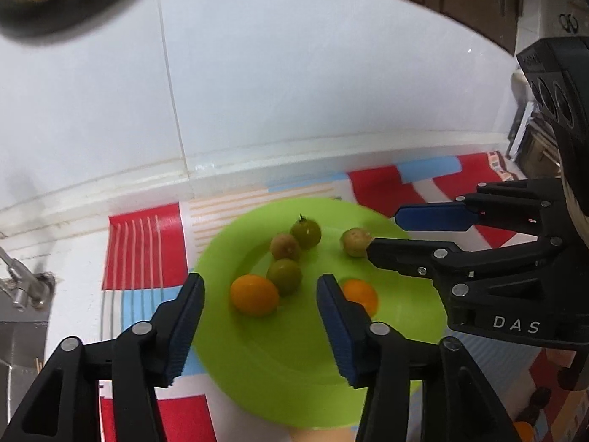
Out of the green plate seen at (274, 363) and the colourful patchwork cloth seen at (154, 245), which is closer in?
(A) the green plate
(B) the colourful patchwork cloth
(A)

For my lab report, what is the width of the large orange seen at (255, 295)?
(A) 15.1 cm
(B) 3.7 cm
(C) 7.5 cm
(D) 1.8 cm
(B)

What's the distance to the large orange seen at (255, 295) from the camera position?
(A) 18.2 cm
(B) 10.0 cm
(A)

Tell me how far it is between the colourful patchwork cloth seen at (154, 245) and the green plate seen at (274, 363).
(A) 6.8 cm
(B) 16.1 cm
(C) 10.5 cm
(B)

